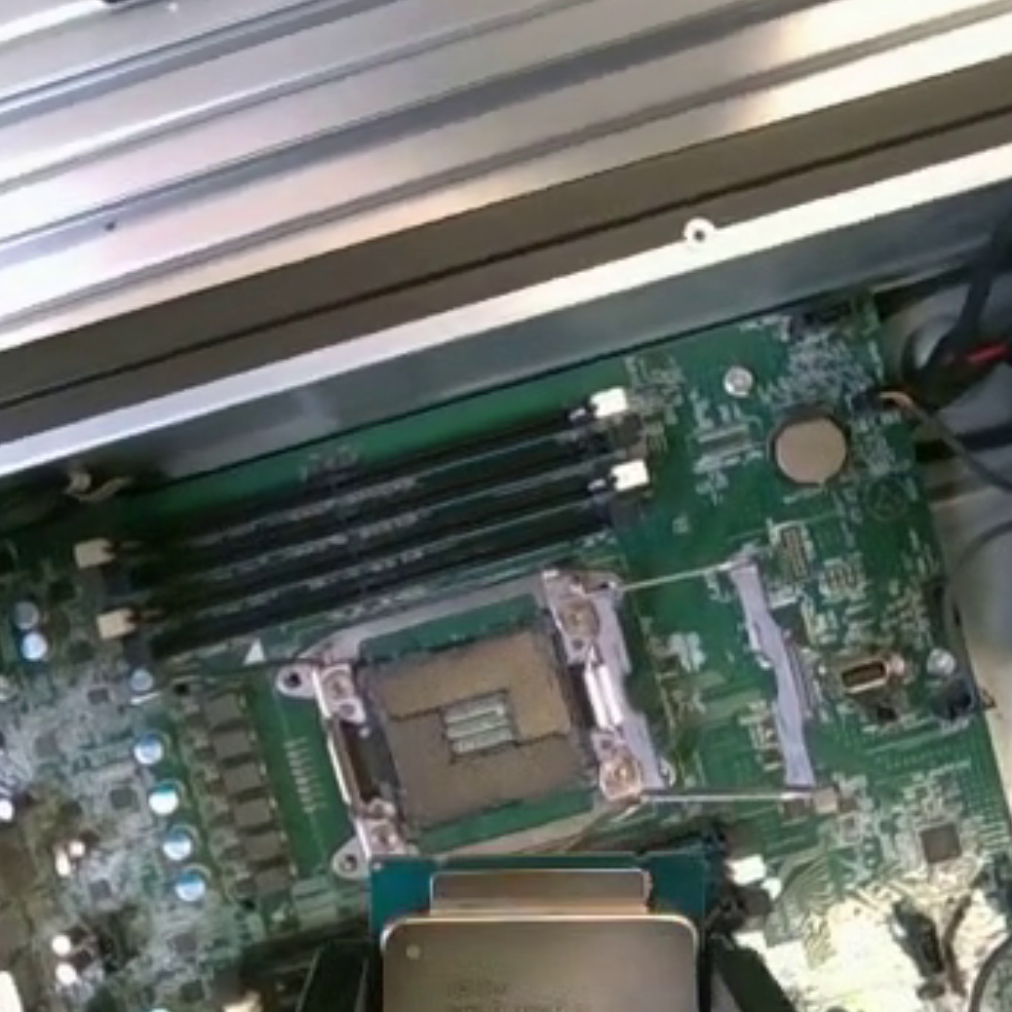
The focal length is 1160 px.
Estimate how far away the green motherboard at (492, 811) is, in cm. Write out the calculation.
Physical size ≈ 28.7 cm
Endpoints: (26, 929), (976, 690)
Size in pixels = √((976 − 26)² + (929 − 690)²) = 980 px
Depth = focal length × physical size / size in pixels = 1160 × 28.7 / 980 = 34.0 cm
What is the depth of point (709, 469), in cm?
33.3
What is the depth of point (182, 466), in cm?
33.2
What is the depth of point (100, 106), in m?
0.350
